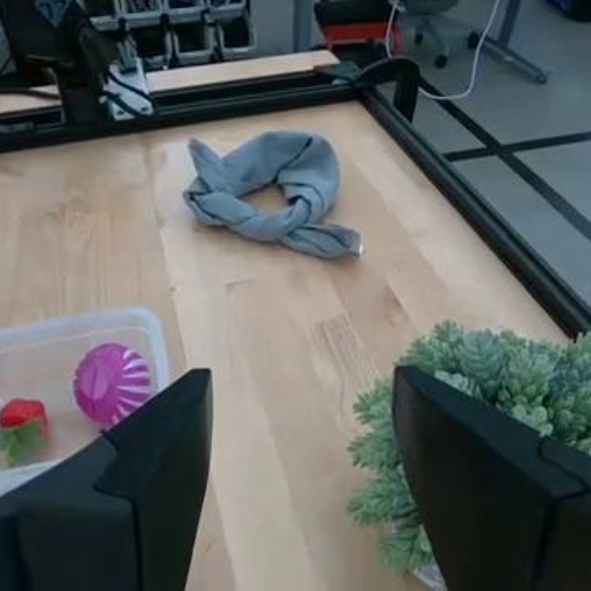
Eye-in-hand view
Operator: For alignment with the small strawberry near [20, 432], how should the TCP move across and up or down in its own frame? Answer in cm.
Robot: Move 16.4 centimetres to the left and 15.1 centimetres down.
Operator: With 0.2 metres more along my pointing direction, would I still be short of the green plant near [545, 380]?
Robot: Nope
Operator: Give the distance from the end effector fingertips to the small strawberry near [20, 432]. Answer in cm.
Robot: Around 30.0 centimetres, I'd say.
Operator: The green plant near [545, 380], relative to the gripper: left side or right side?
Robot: right
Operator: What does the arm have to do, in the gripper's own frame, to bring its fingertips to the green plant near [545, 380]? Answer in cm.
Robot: The TCP reaches the green plant near [545, 380] after a tool-frame translation of 11.9 centimetres to the right, 5.9 centimetres down and 11.0 centimetres forward.
